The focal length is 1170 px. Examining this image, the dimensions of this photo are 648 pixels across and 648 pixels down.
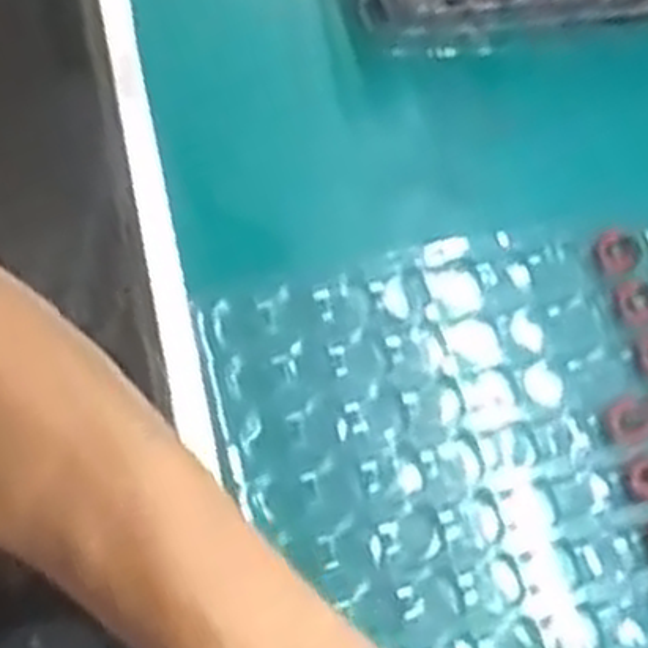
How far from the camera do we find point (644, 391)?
0.685 metres

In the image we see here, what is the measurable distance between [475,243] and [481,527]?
0.560ft

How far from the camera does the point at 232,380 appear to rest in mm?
653

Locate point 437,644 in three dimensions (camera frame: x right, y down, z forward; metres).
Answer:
(0.057, 0.163, 0.615)

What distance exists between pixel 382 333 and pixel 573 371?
0.113 metres

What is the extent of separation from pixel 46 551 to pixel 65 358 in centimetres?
5.6

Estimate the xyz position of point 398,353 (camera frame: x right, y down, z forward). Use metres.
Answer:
(0.042, 0.017, 0.677)

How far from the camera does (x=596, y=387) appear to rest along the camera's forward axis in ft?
2.250

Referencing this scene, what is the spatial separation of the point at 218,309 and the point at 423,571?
7.13 inches

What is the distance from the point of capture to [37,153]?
1.497 meters

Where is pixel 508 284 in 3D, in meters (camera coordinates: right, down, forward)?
(0.110, -0.024, 0.707)

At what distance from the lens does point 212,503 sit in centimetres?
35.0

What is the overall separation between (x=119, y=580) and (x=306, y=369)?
330 mm

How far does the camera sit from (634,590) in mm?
645

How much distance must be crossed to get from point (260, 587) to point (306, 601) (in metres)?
0.016

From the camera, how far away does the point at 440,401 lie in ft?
2.198

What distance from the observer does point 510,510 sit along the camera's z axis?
65.0 centimetres

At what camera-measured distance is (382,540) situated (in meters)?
0.631
